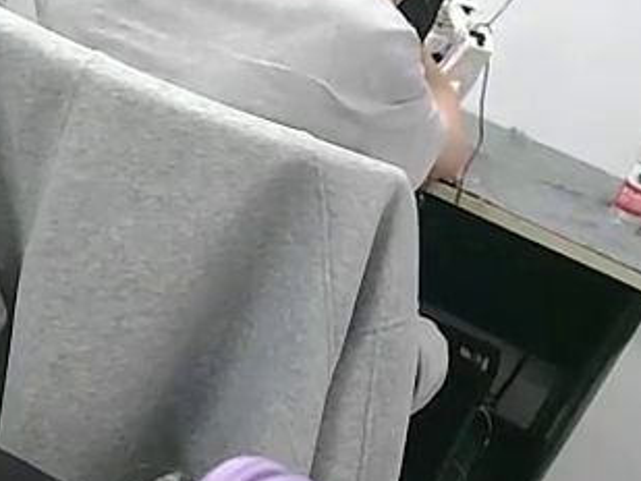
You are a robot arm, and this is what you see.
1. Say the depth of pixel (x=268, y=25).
From the lens, pixel (x=268, y=25) is about 89.2 centimetres away.
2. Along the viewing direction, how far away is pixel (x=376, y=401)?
Pixel (x=376, y=401) lies at roughly 81.4 centimetres from the camera.
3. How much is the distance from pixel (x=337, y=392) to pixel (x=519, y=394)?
distance from pixel (x=337, y=392) to pixel (x=519, y=394) is roughly 136.3 centimetres
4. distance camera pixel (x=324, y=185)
The camera is separated from pixel (x=324, y=185) by 73.5 centimetres.
